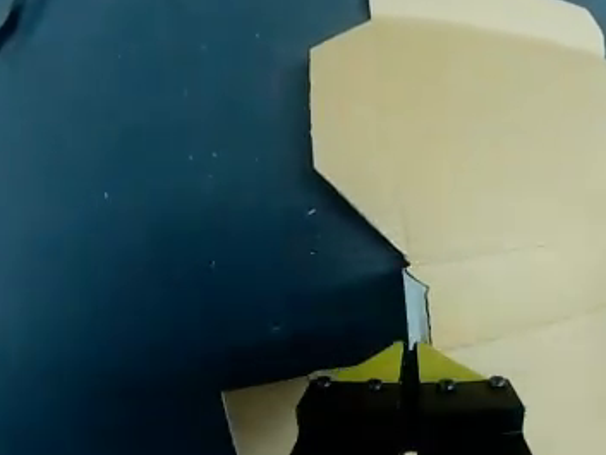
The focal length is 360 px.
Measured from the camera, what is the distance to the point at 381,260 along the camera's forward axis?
0.152 m

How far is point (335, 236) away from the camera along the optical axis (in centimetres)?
15.5

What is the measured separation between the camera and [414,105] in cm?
16.6

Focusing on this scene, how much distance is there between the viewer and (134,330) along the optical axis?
14.7 cm

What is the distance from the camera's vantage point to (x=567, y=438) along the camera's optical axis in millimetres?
128

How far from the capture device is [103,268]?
0.153 meters

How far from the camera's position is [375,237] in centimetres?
15.4

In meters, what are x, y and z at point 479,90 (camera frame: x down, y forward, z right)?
(-0.076, 0.169, 0.092)

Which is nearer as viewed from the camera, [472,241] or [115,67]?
[472,241]

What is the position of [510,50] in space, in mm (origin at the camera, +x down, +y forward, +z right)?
(-112, 178, 122)

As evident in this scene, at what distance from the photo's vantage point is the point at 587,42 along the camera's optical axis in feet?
0.596

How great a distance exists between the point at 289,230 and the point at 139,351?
3.49 inches

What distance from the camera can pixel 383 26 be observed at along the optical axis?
17.9cm

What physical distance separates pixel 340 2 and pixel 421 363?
0.646 ft

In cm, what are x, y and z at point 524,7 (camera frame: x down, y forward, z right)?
(-15.4, 17.9, 13.9)

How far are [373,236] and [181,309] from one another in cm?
9.1

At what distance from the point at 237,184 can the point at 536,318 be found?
0.154 m

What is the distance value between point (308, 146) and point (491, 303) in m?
0.111

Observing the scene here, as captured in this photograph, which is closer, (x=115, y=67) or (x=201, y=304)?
(x=201, y=304)

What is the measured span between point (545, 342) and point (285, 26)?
0.217m
